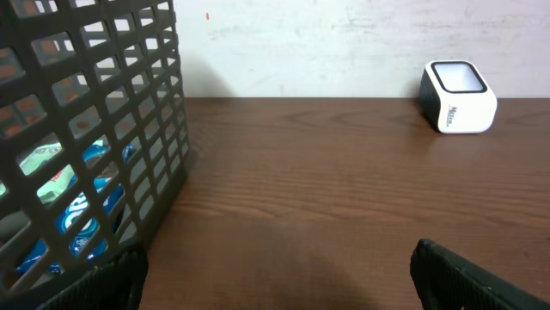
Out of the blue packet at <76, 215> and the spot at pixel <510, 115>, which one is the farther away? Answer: The spot at pixel <510, 115>
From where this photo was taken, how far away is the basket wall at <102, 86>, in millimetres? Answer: About 189 millimetres
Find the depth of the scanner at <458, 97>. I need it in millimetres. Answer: About 425 millimetres
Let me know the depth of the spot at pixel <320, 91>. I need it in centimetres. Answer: About 59.4 centimetres
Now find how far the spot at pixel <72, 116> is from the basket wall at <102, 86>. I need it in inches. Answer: About 1.3 inches
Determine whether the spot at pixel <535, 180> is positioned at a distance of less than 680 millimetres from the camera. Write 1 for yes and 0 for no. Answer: 1
